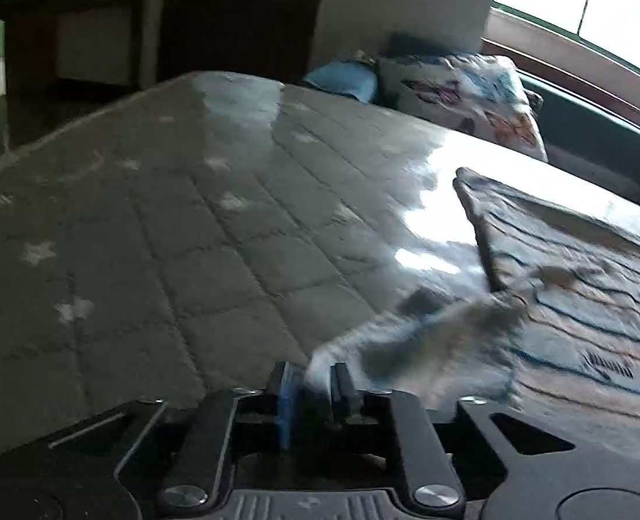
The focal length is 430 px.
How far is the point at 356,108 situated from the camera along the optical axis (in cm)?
61.2

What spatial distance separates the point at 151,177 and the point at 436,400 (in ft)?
0.905

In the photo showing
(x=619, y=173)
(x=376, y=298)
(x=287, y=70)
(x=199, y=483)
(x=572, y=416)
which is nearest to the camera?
(x=199, y=483)

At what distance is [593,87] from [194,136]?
94.34 inches

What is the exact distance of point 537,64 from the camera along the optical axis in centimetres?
194.8

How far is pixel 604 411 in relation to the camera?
0.683 ft

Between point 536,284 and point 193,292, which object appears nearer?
point 193,292

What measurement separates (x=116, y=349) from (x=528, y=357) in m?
0.230

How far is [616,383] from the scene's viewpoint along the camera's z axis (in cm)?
23.1

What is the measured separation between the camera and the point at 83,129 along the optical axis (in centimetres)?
39.5

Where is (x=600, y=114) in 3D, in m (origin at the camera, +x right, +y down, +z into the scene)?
(1.302, -0.681, 1.615)

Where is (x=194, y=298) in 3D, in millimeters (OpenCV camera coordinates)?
(-70, 21, 234)

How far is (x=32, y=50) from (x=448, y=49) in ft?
8.250

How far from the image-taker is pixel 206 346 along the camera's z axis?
20.9 centimetres

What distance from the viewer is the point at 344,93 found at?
1.249m

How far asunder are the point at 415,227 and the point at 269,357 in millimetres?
186

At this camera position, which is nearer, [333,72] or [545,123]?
[333,72]

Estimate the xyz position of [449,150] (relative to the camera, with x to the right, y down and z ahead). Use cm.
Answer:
(17.3, -14.6, 54.4)

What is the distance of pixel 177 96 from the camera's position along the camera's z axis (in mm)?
521

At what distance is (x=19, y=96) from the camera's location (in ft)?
7.647

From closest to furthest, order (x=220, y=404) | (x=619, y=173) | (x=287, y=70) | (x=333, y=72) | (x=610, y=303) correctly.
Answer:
1. (x=220, y=404)
2. (x=610, y=303)
3. (x=333, y=72)
4. (x=619, y=173)
5. (x=287, y=70)

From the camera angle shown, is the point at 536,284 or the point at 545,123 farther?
the point at 545,123

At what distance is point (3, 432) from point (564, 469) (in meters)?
0.202
